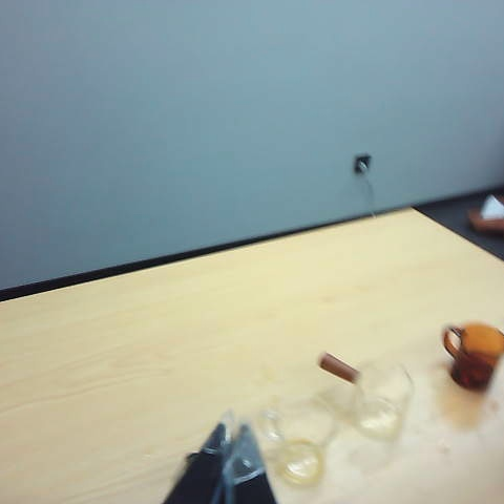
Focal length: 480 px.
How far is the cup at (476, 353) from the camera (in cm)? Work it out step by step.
True size ≈ 7.6 cm
Edges: (476, 323), (476, 387)
Size in the image = 387 - 323 = 64 px
Depth = focal length × true size / size in the image = 480 × 7.6 / 64 = 57.0 cm
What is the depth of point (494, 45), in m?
2.39
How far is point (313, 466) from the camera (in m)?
0.48
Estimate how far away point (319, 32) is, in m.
1.94
